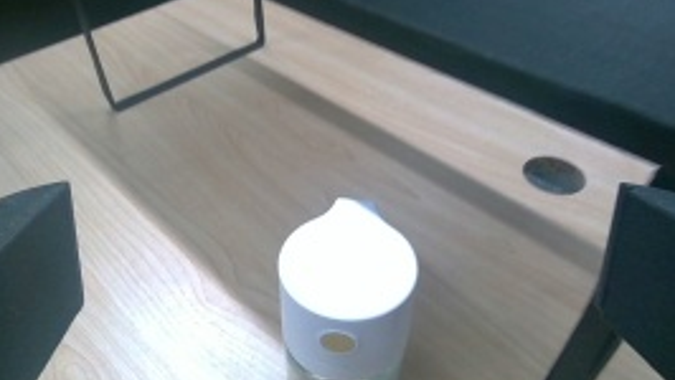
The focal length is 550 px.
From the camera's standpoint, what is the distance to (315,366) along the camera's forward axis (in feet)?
0.947

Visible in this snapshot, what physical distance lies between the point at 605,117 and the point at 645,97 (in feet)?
0.051

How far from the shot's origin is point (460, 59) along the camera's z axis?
0.788 feet

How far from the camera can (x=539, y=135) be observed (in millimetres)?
617

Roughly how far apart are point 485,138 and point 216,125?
0.989 feet

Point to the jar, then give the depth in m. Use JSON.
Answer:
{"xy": [346, 338], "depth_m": 0.270}

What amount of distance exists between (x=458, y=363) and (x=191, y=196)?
289mm

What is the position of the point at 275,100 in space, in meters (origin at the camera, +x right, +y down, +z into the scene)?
(-0.078, -0.111, 0.673)

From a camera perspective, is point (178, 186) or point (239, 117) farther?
point (239, 117)

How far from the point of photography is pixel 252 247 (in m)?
0.489

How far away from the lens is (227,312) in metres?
0.436

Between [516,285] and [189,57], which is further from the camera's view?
[189,57]

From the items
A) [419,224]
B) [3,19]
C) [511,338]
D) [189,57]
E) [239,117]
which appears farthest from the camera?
[3,19]

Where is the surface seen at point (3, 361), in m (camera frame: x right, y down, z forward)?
(-0.045, 0.023, 0.071)

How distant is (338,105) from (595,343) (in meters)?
0.452

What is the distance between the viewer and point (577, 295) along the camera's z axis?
45.1 centimetres

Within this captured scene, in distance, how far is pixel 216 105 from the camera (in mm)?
663

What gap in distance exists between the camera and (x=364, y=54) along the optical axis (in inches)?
29.88
